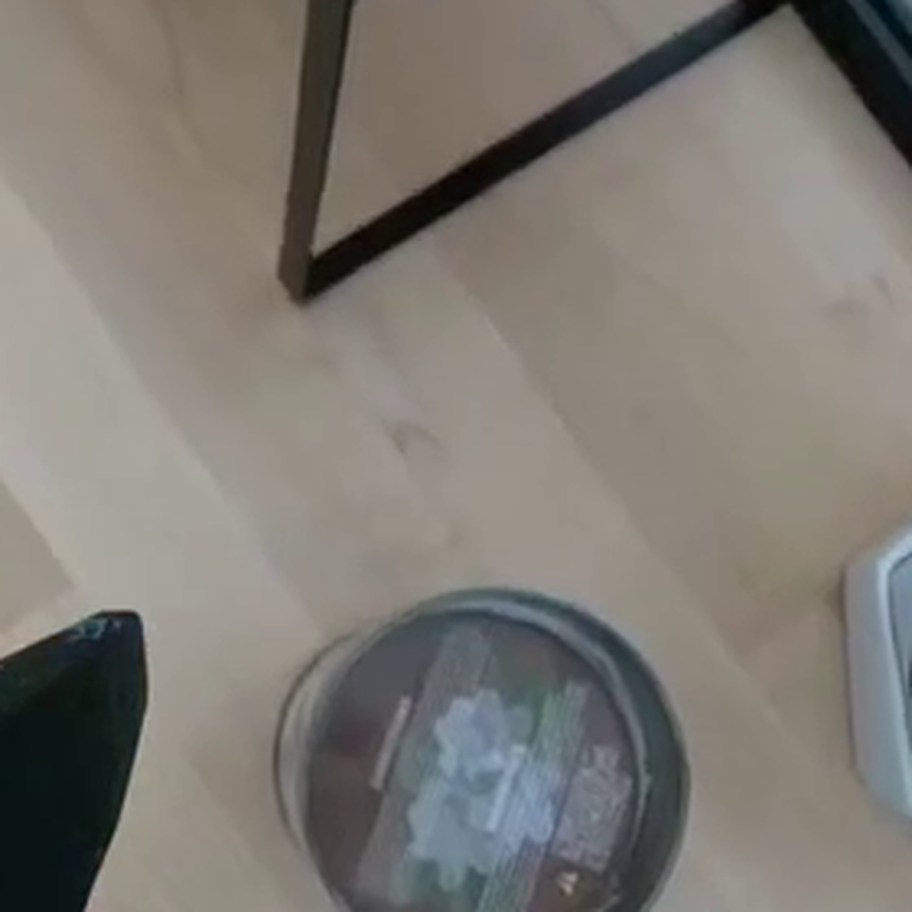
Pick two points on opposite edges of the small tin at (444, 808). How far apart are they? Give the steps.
True span ≈ 7.5 cm
Edges: (318, 867), (667, 706)
Apparent span = √((667 − 318)² + (867 − 706)²) = 384 px
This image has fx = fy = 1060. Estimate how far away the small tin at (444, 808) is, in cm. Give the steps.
Depth = focal length × true span / apparent span = 1060 × 7.5 / 384 = 20.7 cm
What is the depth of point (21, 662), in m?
0.09
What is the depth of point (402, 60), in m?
0.33
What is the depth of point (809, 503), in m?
0.32
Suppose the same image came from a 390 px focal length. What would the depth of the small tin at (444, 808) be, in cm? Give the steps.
Depth = focal length × true span / apparent span = 390 × 7.5 / 384 = 7.6 cm
